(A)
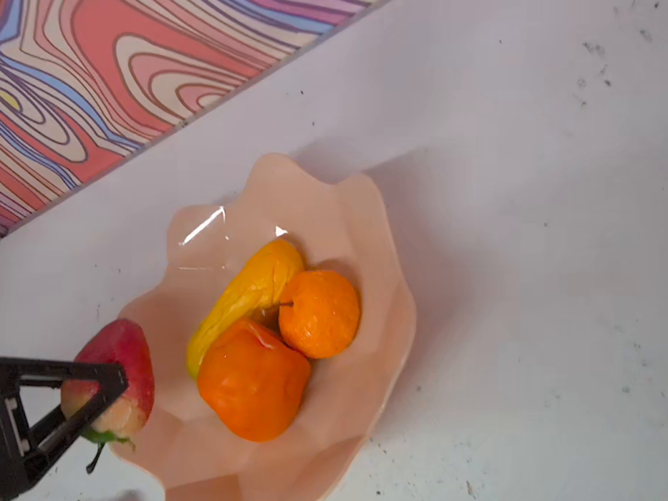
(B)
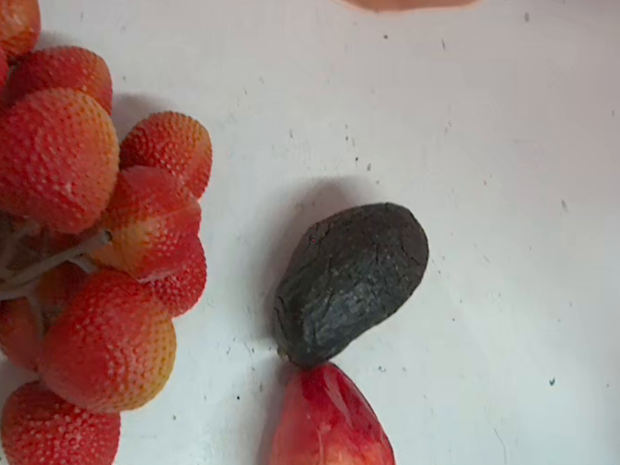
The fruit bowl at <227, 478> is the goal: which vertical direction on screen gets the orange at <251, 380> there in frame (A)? down
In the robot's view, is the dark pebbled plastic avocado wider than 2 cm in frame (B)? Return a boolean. true
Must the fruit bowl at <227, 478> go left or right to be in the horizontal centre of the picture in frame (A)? right
